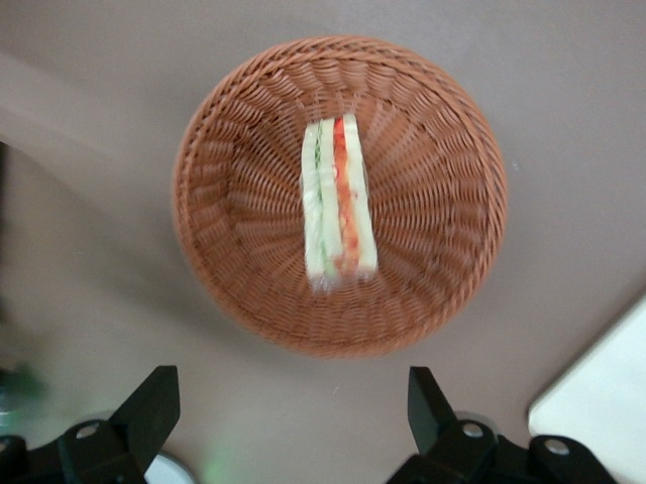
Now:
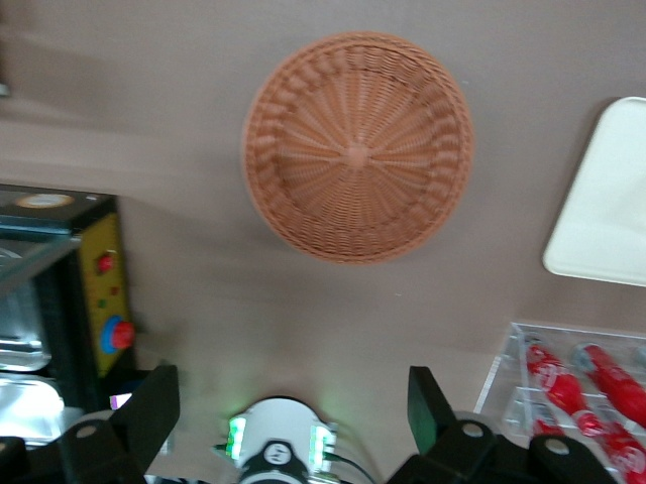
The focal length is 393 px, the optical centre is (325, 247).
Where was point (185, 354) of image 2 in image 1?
[52, 365]
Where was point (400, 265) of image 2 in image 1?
[350, 357]
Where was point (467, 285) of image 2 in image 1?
hidden
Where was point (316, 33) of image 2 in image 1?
[338, 26]
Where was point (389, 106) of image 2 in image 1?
[403, 161]
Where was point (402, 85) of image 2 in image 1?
[430, 140]
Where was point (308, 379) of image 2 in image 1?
[196, 443]
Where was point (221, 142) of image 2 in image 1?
[165, 127]
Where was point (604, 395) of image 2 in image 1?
out of view
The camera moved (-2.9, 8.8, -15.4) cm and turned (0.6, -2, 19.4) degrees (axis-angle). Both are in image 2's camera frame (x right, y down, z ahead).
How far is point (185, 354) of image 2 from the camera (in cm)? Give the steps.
Match in image 1: (52, 365)
Lens distortion: small
Corrected for the turn = (52, 365) rotated by (-0.6, 2, -19.4) degrees = (124, 447)
Parallax in y = 447 - 354 = 93 px
Pixels from centre = 447 - 247 = 200 px
Depth = (focal length × move down - pixels from centre × move ahead) / parallax = (393 × 8.8 - 200 × (-15.4)) / 93 = (3458.4 - (-3080)) / 93 = 6538.4 / 93 = 70.3 cm
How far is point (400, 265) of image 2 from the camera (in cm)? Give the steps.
Match in image 1: (350, 357)
Lens distortion: small
Corrected for the turn = (350, 357) rotated by (-0.6, 2, -19.4) degrees = (400, 345)
Parallax in y = 345 - 265 = 80 px
Pixels from centre = 345 - 247 = 98 px
Depth = (focal length × move down - pixels from centre × move ahead) / parallax = (393 × 8.8 - 98 × (-15.4)) / 80 = (3458.4 - (-1509.2)) / 80 = 4967.6 / 80 = 62.1 cm
